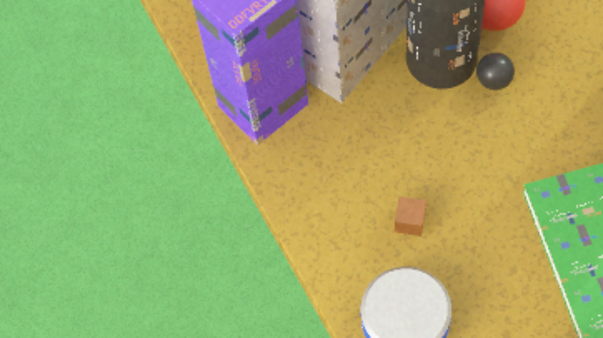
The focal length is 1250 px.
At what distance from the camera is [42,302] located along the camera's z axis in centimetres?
218.1

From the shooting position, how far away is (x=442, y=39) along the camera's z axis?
121.3 cm

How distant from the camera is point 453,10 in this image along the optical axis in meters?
1.166

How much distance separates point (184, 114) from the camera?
91.41 inches

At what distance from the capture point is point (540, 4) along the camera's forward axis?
134.1 cm

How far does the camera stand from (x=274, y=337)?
2129 millimetres

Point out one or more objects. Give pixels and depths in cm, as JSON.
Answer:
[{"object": "cube", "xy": [410, 215], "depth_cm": 121.6}]
